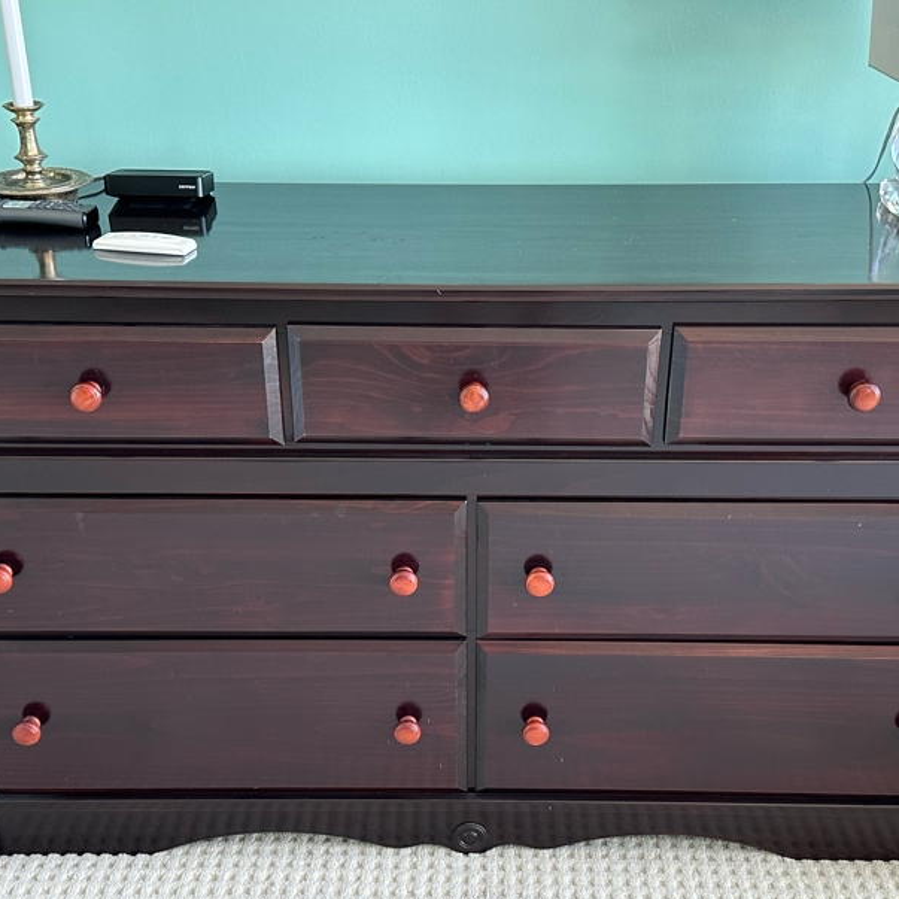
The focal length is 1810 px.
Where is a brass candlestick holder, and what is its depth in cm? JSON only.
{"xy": [33, 166], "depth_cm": 241.7}
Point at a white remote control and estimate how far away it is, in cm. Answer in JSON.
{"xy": [146, 243], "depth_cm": 224.2}
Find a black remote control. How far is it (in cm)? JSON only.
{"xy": [23, 213], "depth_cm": 232.3}
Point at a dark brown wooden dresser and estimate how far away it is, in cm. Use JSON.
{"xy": [483, 516], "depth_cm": 229.7}
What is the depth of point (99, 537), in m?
2.313
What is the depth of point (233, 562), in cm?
233.0
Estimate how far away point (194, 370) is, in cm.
221.1
